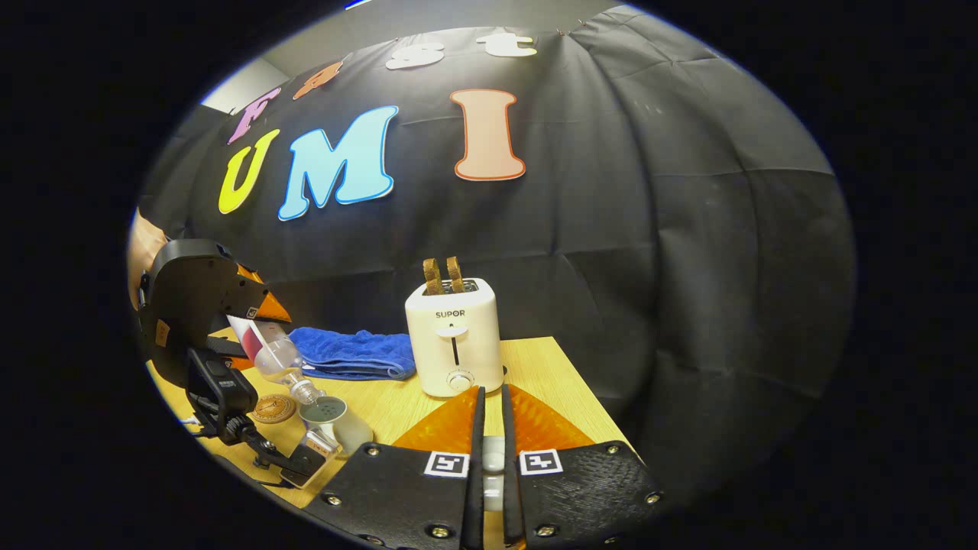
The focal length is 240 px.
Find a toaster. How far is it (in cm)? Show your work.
Position in the image: (453, 321)
Opposite edges: (411, 343), (498, 331)
Size in the image = √((498 - 411)² + (343 - 331)²) = 88 px
Physical size ≈ 11.8 cm
Depth = focal length · physical size / size in the image = 240 · 11.8 / 88 = 32.2 cm
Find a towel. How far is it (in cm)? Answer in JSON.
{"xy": [361, 356], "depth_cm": 38.7}
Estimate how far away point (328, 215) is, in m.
0.468
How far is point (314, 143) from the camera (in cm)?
43.7
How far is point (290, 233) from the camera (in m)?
0.463
